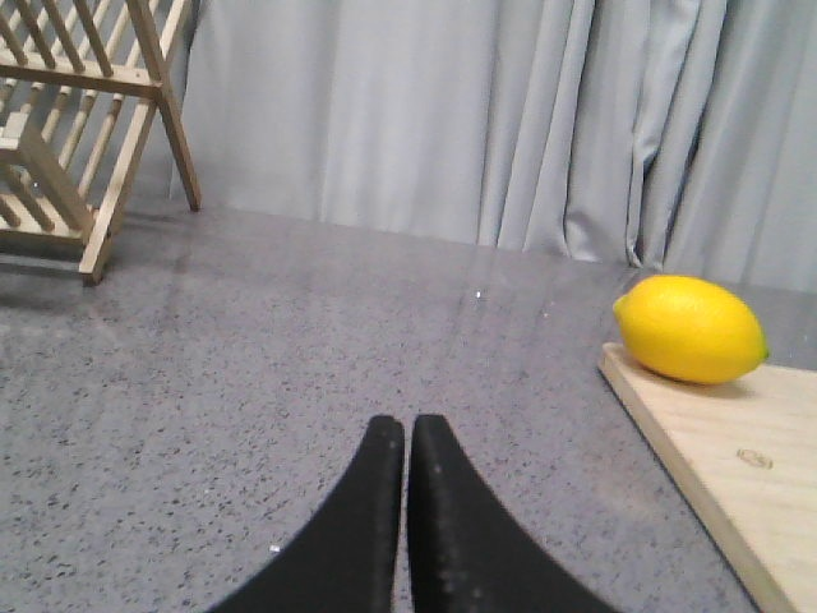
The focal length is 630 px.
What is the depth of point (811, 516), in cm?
28.6
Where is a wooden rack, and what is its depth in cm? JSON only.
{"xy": [60, 37], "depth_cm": 50.1}
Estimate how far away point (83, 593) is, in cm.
21.0
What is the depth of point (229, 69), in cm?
70.8
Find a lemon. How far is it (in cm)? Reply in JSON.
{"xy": [687, 328], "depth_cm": 37.9}
